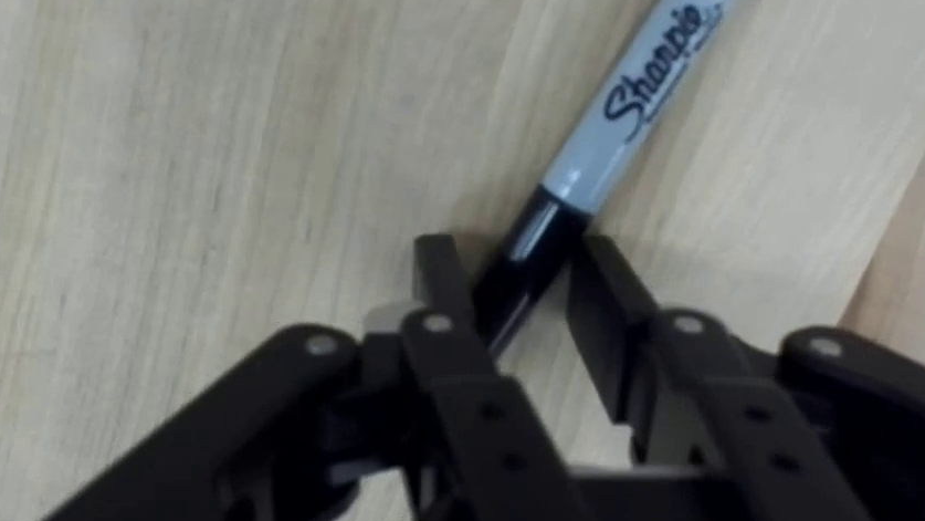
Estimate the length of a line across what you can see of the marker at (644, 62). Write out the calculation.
True size ~ 1.2 cm
Endpoints: (624, 49), (678, 85)
Size in the image = sqrt((678 - 624)**2 + (85 - 49)**2) = 65 px
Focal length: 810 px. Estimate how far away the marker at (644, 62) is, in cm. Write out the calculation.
Distance = focal length * true size / size in the image = 810 * 1.2 / 65 = 15.0 cm
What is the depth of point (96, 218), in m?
0.179
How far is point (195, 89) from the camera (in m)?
0.168
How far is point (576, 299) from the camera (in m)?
0.169
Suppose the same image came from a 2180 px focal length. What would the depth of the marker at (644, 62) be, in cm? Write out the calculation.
Distance = focal length * true size / size in the image = 2180 * 1.2 / 65 = 40.2 cm
